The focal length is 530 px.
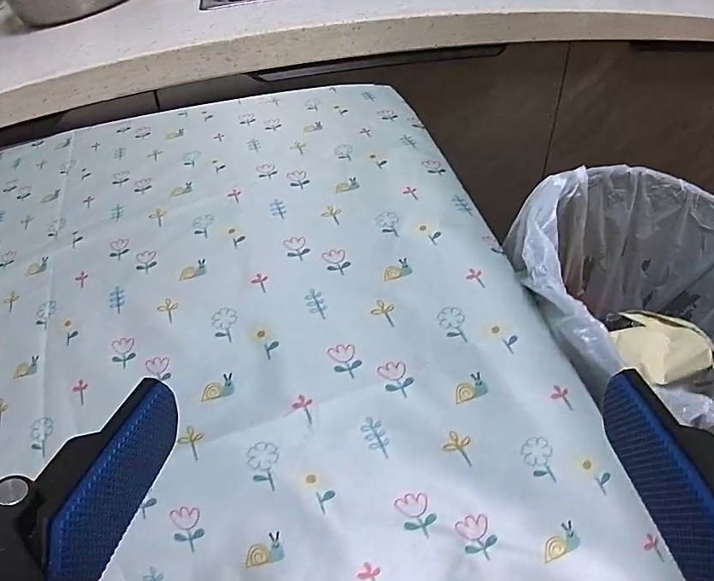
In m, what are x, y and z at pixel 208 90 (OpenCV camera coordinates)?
(-0.162, -0.209, 0.516)

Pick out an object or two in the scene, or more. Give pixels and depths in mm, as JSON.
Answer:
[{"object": "table", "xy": [248, 318], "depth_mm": 318}, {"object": "counter", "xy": [299, 28], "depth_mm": 482}]

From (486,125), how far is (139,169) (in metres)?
0.43

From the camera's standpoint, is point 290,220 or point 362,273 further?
point 290,220

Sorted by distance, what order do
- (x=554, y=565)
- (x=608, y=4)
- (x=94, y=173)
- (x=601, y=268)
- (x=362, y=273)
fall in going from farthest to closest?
(x=608, y=4) > (x=601, y=268) > (x=94, y=173) > (x=362, y=273) > (x=554, y=565)

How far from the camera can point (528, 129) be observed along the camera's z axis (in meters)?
0.67

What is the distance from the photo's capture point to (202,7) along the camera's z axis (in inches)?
21.56

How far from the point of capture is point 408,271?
0.34 meters

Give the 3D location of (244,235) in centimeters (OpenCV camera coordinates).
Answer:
(-8.1, -3.8, 36.9)

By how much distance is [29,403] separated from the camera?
0.902 feet

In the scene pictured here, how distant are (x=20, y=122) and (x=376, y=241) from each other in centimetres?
42.5

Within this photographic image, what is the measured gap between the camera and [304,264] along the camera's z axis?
0.35 metres

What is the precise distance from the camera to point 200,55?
474 mm

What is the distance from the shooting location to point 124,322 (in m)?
0.32

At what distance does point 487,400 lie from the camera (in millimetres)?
272

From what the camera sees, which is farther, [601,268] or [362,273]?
[601,268]

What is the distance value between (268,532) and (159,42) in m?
0.47

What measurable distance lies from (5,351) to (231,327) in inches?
6.58
